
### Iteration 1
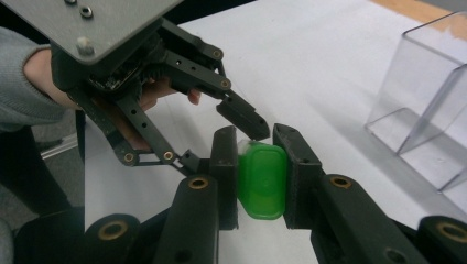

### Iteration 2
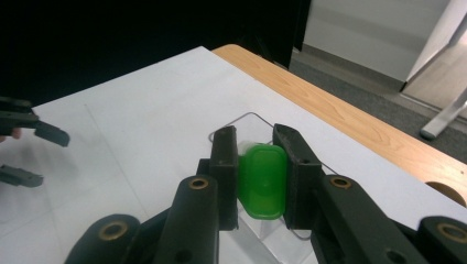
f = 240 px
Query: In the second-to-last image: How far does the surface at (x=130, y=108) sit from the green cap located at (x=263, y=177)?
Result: 0.097m.
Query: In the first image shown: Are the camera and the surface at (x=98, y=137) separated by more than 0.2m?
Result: Yes.
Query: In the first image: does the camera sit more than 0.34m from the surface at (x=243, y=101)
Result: No.
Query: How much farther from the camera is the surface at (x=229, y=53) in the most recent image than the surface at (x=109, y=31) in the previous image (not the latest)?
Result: 0.489m.
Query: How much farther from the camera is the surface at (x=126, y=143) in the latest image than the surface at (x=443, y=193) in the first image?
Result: 0.182m.
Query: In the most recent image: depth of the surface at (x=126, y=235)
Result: 0.056m.
